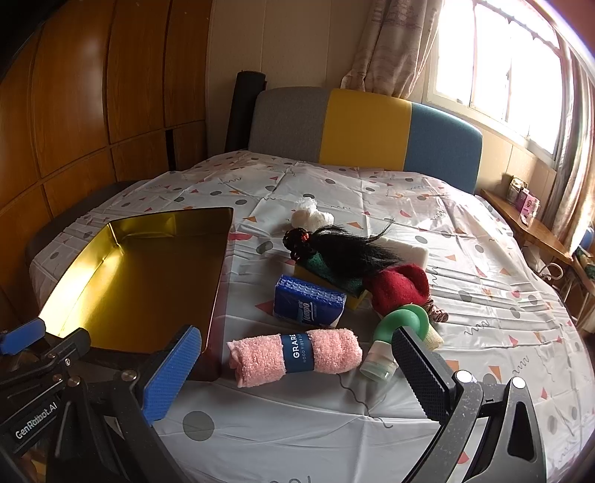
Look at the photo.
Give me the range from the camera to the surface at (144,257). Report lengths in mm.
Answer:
About 339 mm.
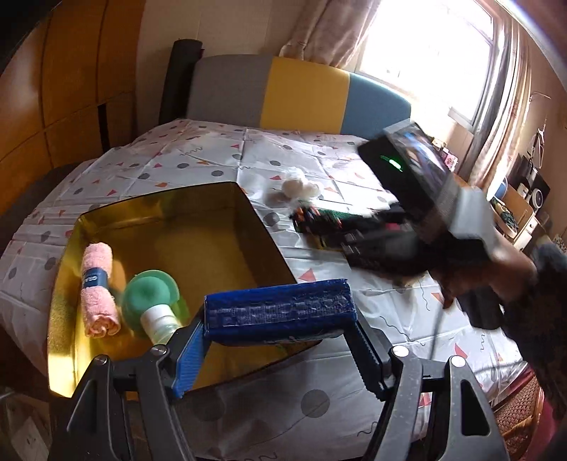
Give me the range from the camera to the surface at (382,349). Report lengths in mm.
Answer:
About 71 mm.
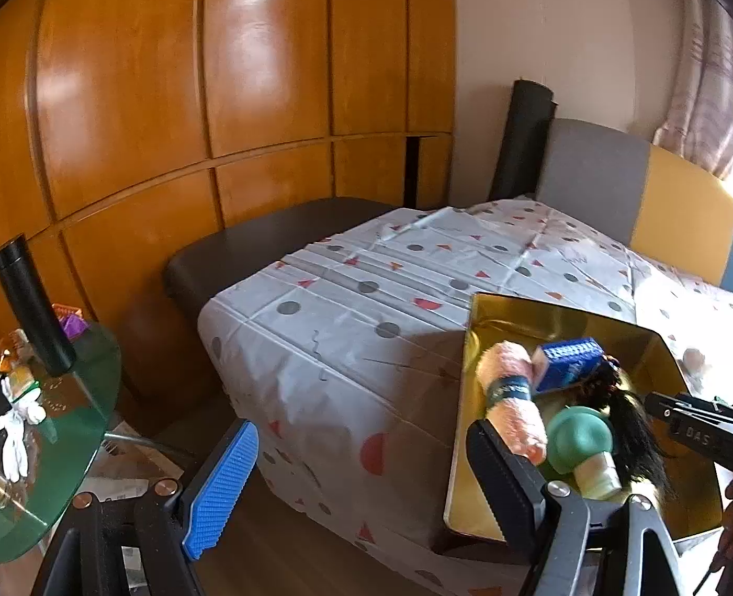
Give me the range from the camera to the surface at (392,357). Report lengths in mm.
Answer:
About 342 mm.
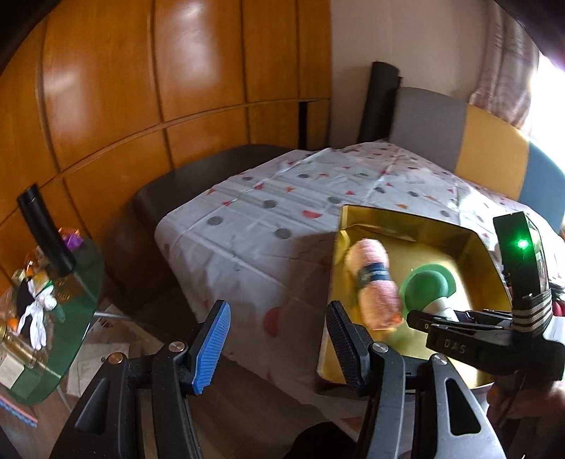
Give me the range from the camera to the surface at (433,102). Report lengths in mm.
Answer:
About 674 mm.
